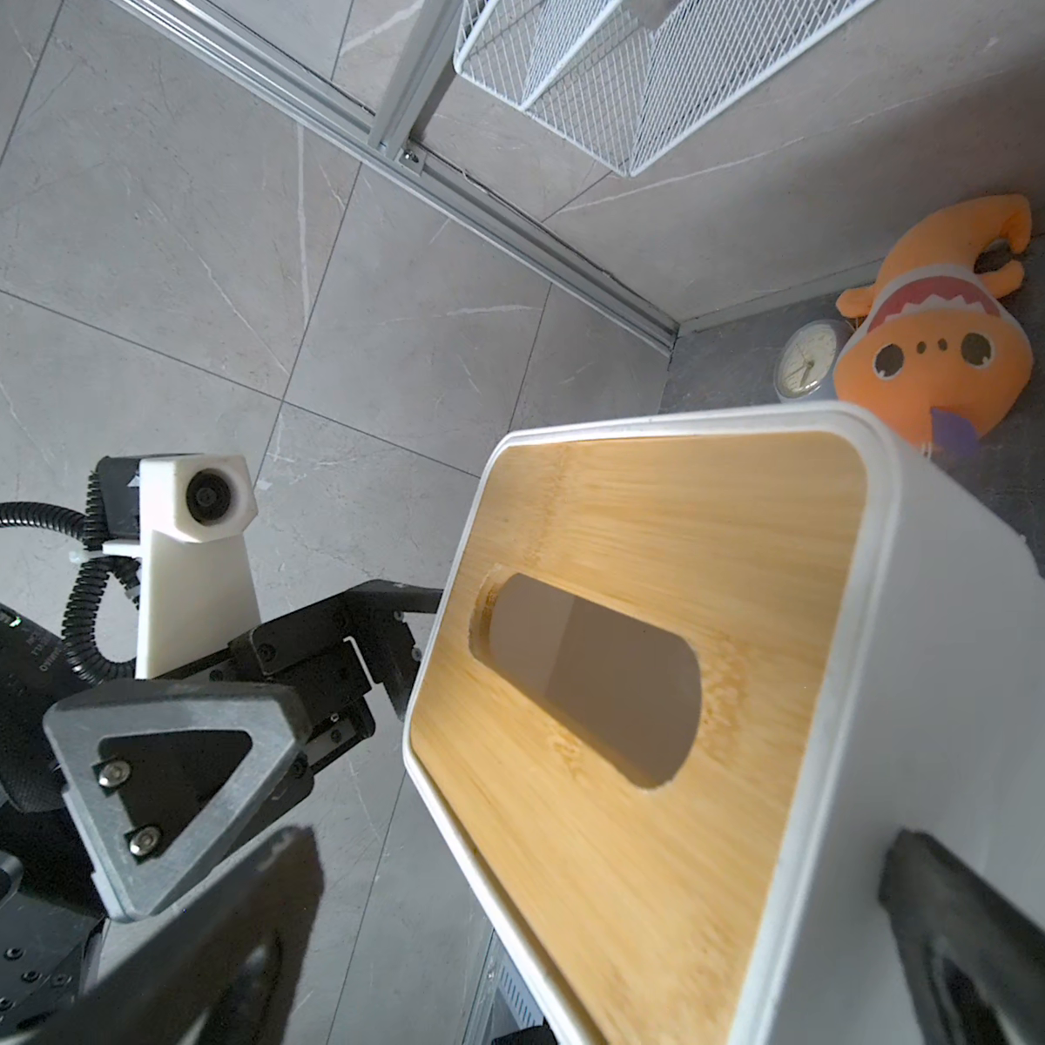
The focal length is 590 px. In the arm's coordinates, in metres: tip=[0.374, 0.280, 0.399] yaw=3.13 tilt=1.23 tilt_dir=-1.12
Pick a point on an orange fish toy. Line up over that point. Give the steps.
Orange fish toy: at (933, 360)
Spot straight below the gripper: (683, 862)
Gap right in the picture ≈ -0.002 m
Gap up in the picture ≈ 0.288 m
Picture right, in the arm's axes = (cos(yaw), sin(yaw)) = (cos(3.13), sin(3.13)) = (-1.000, 0.012)
Picture up, in the arm's axes = (-sin(yaw), cos(yaw)) = (-0.012, -1.000)
Move = gap right · picture right + gap up · picture up = -0.002 · (-1.000, 0.012) + 0.288 · (-0.012, -1.000) = (-0.001, -0.288) m
Target = tip + move = (0.374, 0.280) + (-0.001, -0.288) = (0.373, -0.008) m
Distance to move = √((-0.001)² + (-0.288)²) = 0.288 m
Lined up already (within 0.02 m)? 0.288 ≥ 0.02, so no
